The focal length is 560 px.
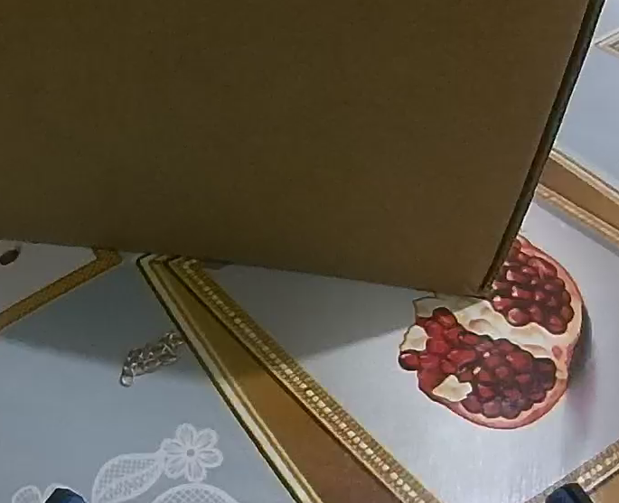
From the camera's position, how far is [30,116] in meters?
0.115

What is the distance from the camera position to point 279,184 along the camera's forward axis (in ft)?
0.399

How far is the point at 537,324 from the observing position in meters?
0.136

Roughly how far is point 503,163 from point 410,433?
6.3 centimetres

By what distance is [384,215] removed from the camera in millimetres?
123

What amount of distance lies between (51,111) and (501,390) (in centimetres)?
12.4

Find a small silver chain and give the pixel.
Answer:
(151,355)

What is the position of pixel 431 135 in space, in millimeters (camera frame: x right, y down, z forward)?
(23, -23, 103)

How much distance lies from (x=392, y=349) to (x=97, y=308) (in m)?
0.079

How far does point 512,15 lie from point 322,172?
0.171 ft

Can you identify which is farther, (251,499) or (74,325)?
(74,325)

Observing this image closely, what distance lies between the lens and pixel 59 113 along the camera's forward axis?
11.3 cm

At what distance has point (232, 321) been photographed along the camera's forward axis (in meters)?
0.139

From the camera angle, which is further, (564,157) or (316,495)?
(564,157)

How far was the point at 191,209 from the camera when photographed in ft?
0.439

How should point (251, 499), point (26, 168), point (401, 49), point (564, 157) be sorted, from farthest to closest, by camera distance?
point (564, 157) → point (26, 168) → point (251, 499) → point (401, 49)

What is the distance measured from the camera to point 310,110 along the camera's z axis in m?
0.104

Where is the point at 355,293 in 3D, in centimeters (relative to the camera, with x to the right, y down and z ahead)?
(1.2, 1.1, 14.4)
